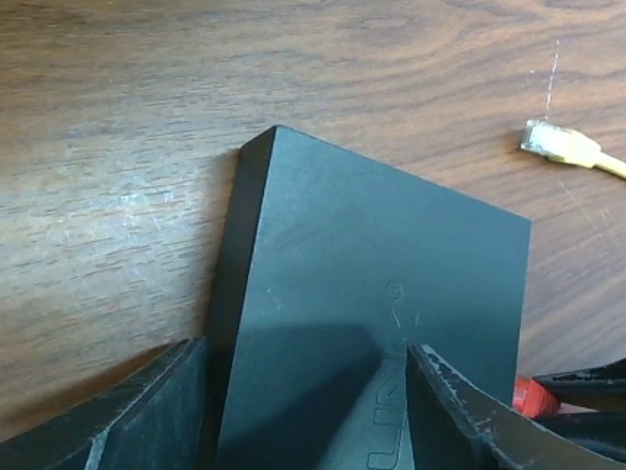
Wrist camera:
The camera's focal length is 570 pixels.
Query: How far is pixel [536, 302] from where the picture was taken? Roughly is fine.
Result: About 0.23 metres
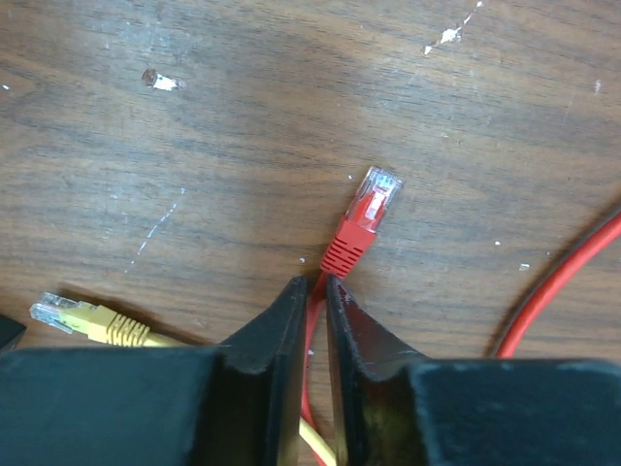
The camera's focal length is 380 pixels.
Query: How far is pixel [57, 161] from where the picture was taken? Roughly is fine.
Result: About 0.14 metres
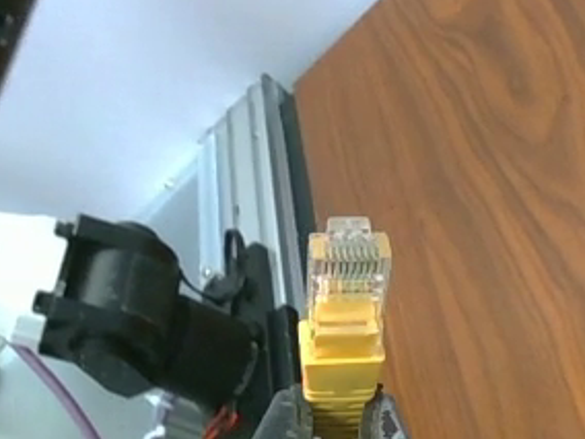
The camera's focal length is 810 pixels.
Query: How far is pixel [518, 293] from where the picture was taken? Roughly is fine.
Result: About 0.40 metres
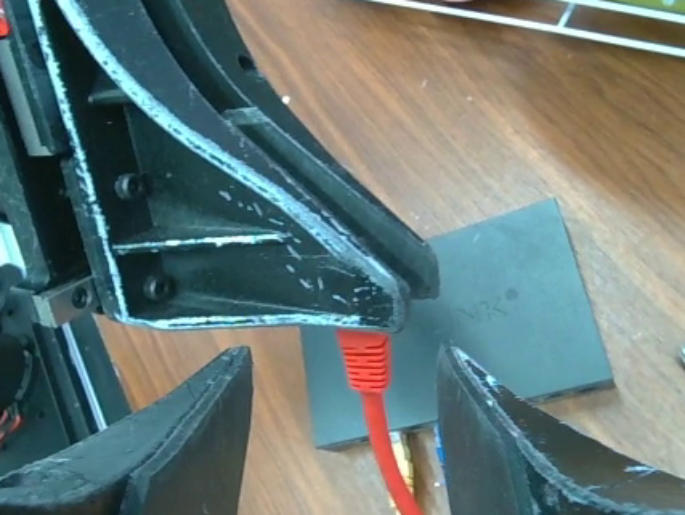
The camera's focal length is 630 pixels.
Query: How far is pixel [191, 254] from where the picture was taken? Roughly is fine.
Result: About 0.17 metres
